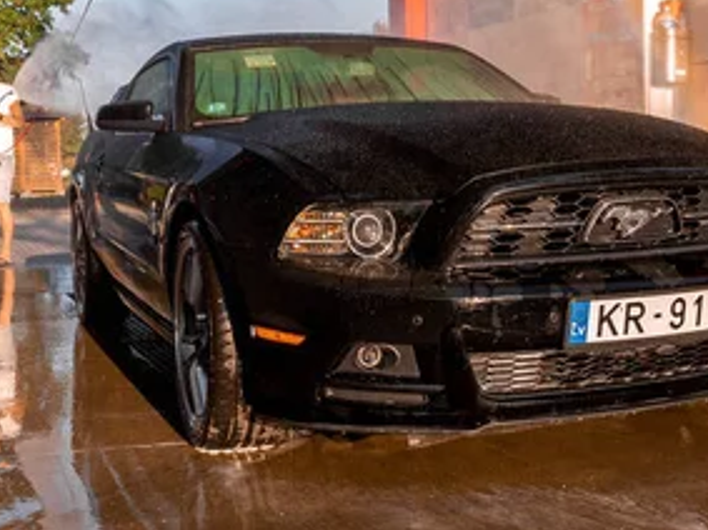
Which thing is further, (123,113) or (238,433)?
(123,113)

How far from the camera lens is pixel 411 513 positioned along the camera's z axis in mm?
3002

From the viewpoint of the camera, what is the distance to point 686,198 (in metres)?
3.18

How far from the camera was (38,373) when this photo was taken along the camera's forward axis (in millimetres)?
4956

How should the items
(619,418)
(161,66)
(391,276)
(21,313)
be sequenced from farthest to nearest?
1. (21,313)
2. (161,66)
3. (619,418)
4. (391,276)

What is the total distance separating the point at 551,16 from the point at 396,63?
441 centimetres

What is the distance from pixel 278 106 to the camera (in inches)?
166

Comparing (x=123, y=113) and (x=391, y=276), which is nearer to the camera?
(x=391, y=276)

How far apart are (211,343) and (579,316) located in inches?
42.6

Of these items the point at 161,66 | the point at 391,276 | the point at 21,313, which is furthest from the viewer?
the point at 21,313

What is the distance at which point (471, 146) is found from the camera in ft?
10.5

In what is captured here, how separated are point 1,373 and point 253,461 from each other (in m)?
1.90

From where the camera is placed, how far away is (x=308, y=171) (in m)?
3.12

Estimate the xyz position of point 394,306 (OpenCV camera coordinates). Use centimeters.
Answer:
(10, 10, 287)

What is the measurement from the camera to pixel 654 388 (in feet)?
10.1

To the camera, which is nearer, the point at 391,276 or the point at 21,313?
the point at 391,276

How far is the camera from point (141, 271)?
4407 mm

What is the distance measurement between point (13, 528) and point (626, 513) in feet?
5.16

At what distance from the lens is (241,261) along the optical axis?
316 centimetres

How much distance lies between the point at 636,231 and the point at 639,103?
15.0 ft

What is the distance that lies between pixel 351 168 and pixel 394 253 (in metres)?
0.29

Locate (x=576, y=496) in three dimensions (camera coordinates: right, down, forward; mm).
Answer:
(602, 623, 3124)

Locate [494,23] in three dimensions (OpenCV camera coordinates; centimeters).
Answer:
(119, -205, 951)
